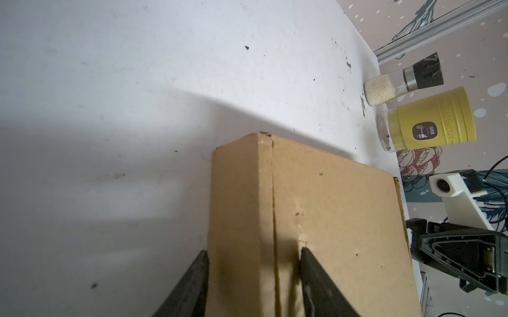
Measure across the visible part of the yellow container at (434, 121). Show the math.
Actual size: about 10.3 cm
Edge pixels: (421, 99), (430, 146)
Apparent size = sqrt((430 - 421)^2 + (146 - 99)^2) = 48 px
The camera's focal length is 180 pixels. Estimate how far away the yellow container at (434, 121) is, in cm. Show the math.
Depth = focal length * actual size / apparent size = 180 * 10.3 / 48 = 38.6 cm
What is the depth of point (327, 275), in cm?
7.2
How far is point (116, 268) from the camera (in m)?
0.082
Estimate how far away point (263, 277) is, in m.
0.078
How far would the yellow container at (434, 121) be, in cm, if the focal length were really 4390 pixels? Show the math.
Depth = focal length * actual size / apparent size = 4390 * 10.3 / 48 = 942.0 cm
